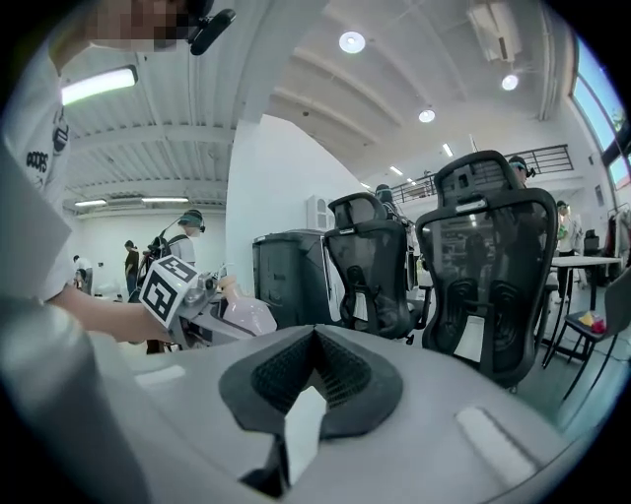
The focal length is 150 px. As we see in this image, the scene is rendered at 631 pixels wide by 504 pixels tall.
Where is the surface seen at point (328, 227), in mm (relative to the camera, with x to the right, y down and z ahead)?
(218, -408, 2470)

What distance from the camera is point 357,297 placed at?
803 millimetres

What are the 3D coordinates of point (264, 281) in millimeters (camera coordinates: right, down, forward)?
(-411, 234, 1152)

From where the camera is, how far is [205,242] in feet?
10.87

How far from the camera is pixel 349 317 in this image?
861 mm

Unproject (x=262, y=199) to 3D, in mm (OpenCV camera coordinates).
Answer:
(-776, -775, 2043)

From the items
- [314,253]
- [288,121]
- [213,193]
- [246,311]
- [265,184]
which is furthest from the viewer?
[213,193]

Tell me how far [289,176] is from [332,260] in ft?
6.41

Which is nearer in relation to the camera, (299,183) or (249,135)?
(249,135)

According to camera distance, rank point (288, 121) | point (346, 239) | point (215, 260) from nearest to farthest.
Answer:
1. point (346, 239)
2. point (288, 121)
3. point (215, 260)

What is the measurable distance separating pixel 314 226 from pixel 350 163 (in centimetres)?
486.8

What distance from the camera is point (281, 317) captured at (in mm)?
1025

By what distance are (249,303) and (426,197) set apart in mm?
5953

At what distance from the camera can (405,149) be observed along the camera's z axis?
4387 mm

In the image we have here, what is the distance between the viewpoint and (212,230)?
3.43 metres

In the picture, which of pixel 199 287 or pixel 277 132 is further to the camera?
pixel 277 132

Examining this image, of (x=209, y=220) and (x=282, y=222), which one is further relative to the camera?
(x=209, y=220)

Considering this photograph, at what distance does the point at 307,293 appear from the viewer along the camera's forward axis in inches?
41.39

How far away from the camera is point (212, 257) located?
3336 millimetres

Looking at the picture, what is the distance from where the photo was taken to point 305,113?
11.954ft

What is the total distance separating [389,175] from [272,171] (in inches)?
207.35

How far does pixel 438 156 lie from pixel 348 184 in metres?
4.08

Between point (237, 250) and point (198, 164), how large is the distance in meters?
2.20
